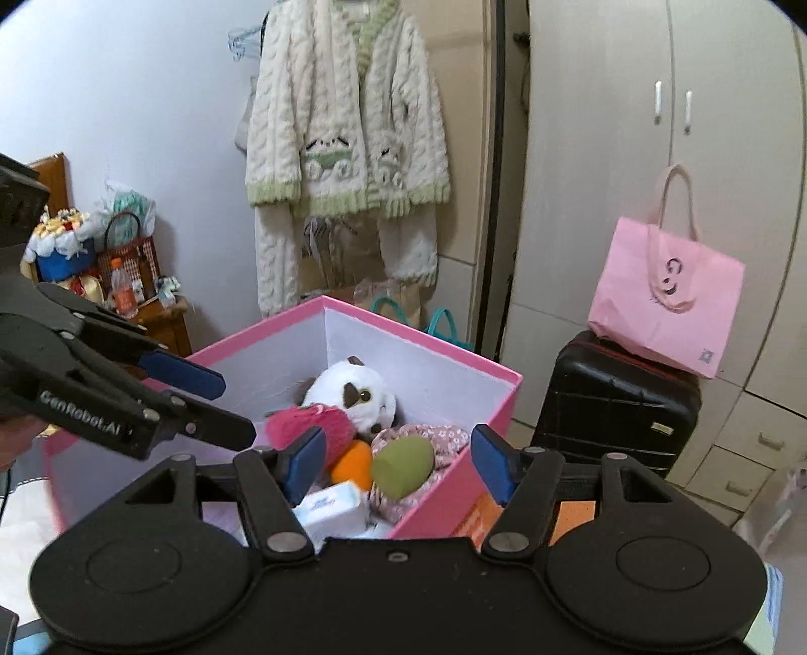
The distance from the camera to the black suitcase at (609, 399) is 68.9 centimeters.
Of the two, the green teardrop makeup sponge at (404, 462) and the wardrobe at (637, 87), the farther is the wardrobe.
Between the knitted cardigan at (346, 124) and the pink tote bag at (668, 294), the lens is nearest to the pink tote bag.
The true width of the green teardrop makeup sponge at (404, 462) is 4.9 centimeters.
